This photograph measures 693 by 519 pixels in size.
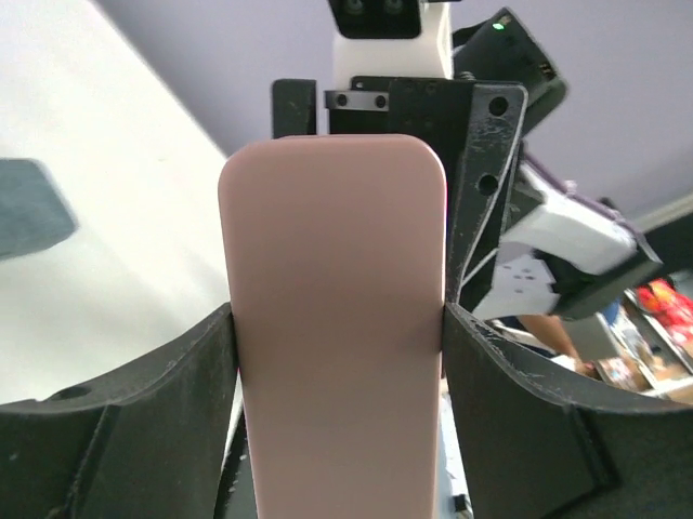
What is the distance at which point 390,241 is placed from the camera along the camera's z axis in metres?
0.129

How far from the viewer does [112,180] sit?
17.13 inches

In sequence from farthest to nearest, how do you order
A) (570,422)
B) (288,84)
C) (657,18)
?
(657,18) > (288,84) > (570,422)

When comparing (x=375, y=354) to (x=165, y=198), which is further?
(x=165, y=198)

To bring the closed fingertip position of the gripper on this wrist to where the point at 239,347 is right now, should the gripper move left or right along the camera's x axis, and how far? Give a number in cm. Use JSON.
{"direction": "left", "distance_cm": 3.4}

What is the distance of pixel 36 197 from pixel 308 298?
0.967 ft

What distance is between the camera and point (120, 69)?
53.7 cm

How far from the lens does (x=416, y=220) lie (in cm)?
12.8

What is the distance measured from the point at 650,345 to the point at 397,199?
4.519m

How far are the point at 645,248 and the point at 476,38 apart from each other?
0.315 meters

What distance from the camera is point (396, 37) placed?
202mm

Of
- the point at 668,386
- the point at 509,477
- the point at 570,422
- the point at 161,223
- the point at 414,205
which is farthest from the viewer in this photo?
the point at 668,386

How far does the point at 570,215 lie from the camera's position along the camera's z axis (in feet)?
1.218

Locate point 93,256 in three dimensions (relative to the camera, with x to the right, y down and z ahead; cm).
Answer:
(-22.8, -0.5, 37.3)

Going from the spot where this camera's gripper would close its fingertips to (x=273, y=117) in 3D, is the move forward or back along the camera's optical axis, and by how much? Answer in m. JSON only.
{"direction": "forward", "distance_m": 0.060}

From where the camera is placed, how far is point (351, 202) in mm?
126

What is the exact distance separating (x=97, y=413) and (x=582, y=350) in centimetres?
119.4

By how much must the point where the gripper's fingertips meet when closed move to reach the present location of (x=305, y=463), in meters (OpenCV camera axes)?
(-0.014, 0.054, 0.000)

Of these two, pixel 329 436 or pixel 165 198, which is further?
pixel 165 198

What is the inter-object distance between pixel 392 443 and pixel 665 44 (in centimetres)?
75.9

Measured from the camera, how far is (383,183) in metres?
0.125

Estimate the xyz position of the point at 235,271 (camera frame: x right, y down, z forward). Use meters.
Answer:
(-0.035, 0.003, 0.129)

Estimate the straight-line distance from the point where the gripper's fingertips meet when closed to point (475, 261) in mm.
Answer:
82

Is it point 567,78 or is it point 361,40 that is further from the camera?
point 567,78

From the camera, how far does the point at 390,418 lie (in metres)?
0.145

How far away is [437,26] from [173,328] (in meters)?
0.352

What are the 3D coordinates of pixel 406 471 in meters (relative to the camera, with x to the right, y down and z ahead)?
(0.020, 0.074, 0.150)
